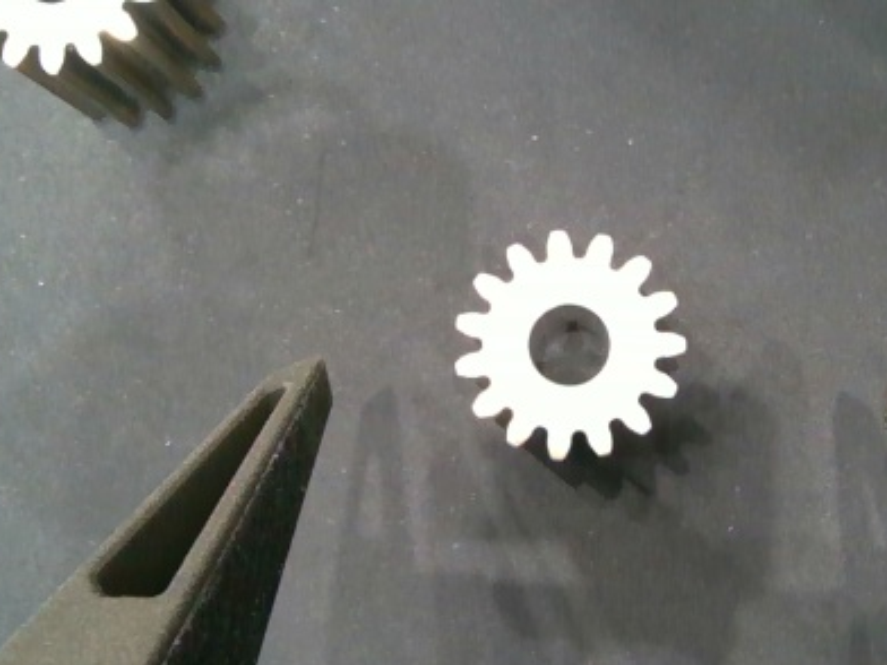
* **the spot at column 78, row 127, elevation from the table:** 0 millimetres
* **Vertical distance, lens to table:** 157 millimetres
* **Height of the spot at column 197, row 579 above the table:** 78 millimetres
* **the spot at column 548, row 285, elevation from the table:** 24 millimetres
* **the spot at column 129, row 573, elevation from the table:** 76 millimetres
